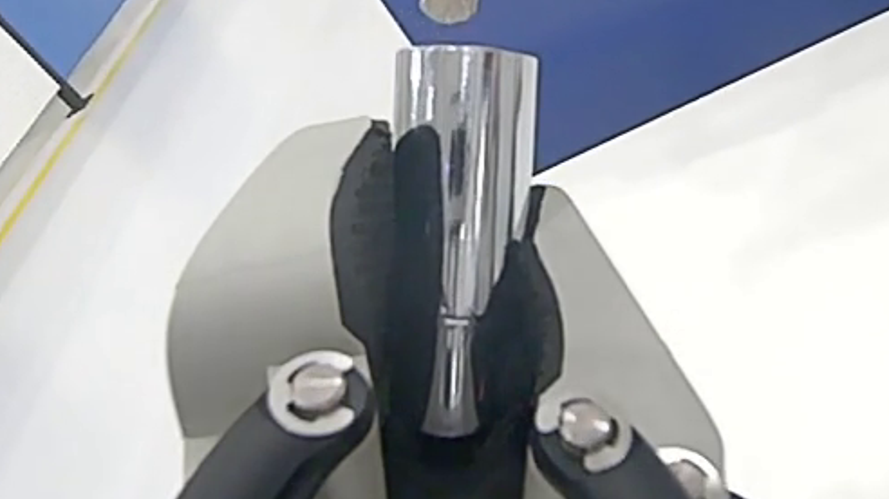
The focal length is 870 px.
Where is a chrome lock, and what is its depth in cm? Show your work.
Pixel: (468, 141)
Opposite edges: (449, 436), (468, 46)
Size in pixels = √((468 − 449)² + (436 − 46)²) = 390 px
Physical size ≈ 5.0 cm
Distance = focal length × physical size ÷ size in pixels = 870 × 5.0 ÷ 390 = 11.2 cm
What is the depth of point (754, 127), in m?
0.548
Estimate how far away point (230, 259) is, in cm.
9.7
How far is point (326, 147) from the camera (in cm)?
11.3
